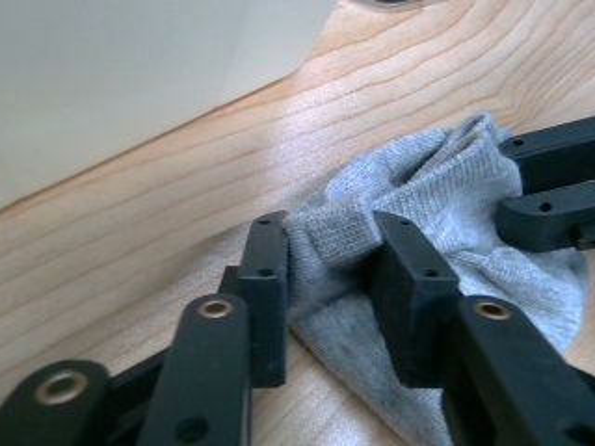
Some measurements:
How big is the depth gap between pixel <348, 65> and pixel <551, 171>? No need to be exact.

3 cm

need distance pixel <551, 171> to pixel <389, 223>
(a) 7 cm (b) 10 cm

a

Depth to pixel <222, 103>, please.
(a) 21 cm (b) 12 cm

b

Which is further off, pixel <240, 235> or pixel <389, 223>?
(a) pixel <389, 223> (b) pixel <240, 235>

b

Would you say the sock seen at <454, 175> lies more than 4 cm from where the camera is?
(a) No (b) Yes

b

